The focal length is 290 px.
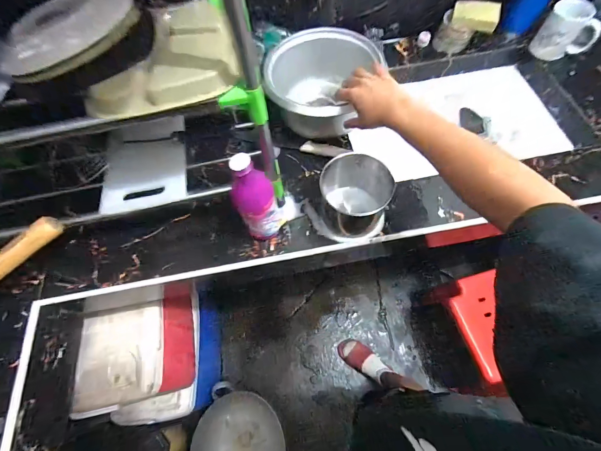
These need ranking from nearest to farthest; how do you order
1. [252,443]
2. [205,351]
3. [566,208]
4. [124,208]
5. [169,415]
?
[566,208], [124,208], [169,415], [252,443], [205,351]

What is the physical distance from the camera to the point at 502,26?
0.768 metres

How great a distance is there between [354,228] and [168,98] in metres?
0.367

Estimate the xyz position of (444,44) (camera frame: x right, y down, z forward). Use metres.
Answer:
(0.377, -0.471, 0.761)

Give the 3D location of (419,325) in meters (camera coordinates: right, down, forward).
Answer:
(0.555, 0.468, 1.361)

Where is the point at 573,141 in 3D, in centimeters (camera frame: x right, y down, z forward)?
(64.9, -20.0, 69.4)

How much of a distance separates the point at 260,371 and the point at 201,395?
26.0cm

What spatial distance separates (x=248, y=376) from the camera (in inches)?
51.65

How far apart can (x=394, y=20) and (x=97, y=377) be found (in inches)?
45.05

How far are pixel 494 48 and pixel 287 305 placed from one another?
122.4 centimetres

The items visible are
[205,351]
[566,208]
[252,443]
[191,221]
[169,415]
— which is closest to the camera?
[566,208]

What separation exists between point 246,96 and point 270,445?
4.328 ft

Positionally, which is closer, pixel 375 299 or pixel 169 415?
pixel 169 415

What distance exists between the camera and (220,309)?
136.7 cm

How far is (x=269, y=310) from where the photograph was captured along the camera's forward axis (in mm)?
1424

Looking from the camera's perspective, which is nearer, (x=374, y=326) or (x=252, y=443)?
(x=252, y=443)

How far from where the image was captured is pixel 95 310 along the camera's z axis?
2.262 ft

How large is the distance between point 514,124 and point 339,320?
1022 millimetres

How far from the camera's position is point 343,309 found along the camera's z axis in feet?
4.605

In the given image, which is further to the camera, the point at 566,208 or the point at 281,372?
the point at 281,372

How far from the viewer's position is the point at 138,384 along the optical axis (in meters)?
0.696

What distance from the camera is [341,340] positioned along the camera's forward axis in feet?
4.410

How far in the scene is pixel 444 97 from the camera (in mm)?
803
